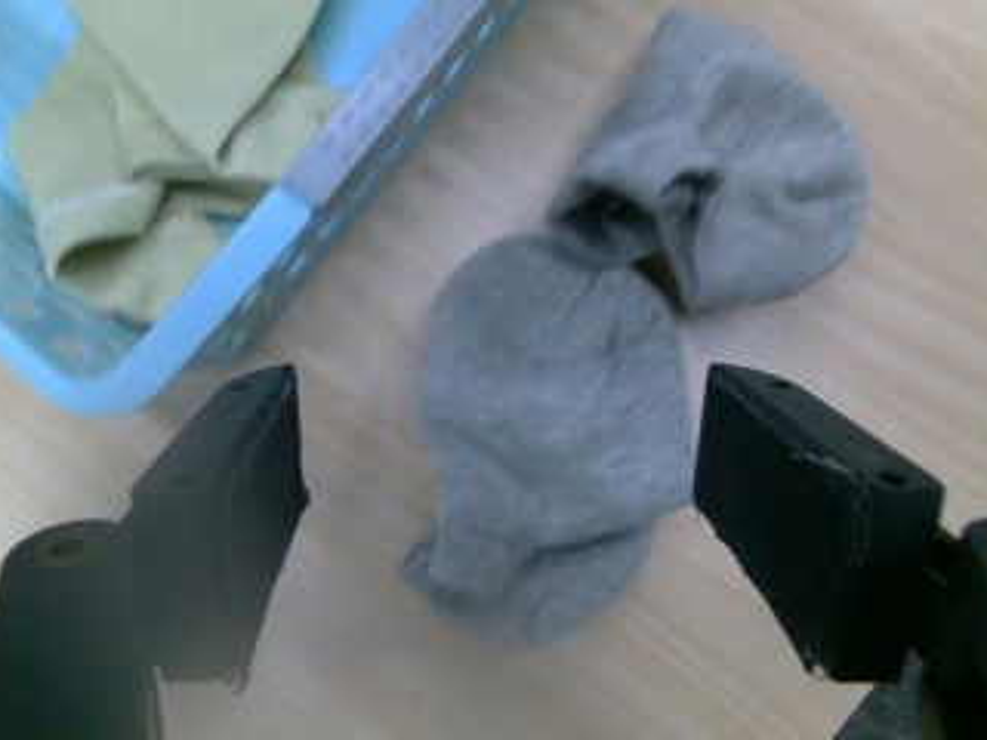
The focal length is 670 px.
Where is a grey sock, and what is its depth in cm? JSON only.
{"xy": [717, 186], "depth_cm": 19.8}
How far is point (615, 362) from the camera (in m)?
0.201
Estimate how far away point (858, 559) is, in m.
0.067
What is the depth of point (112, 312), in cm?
18.9
